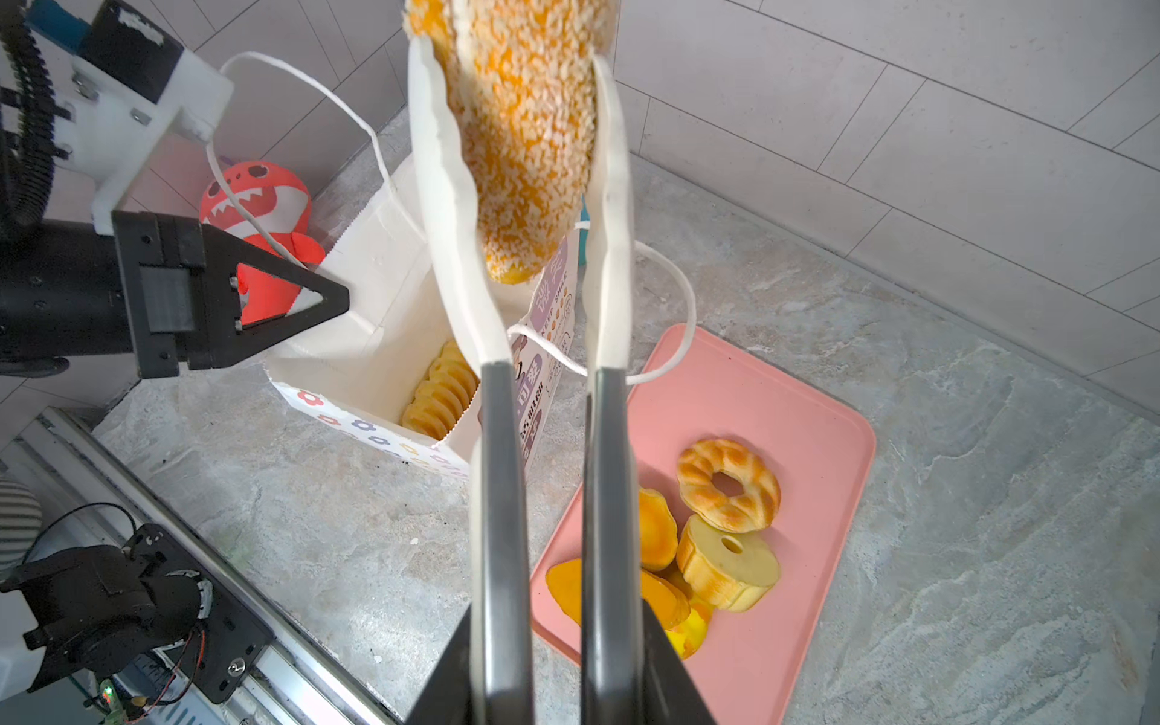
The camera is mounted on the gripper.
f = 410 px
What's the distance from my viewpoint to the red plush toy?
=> 50.8 centimeters
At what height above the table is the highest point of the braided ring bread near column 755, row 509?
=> 6.7 centimeters
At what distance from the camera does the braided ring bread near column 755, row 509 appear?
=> 39.7 centimeters
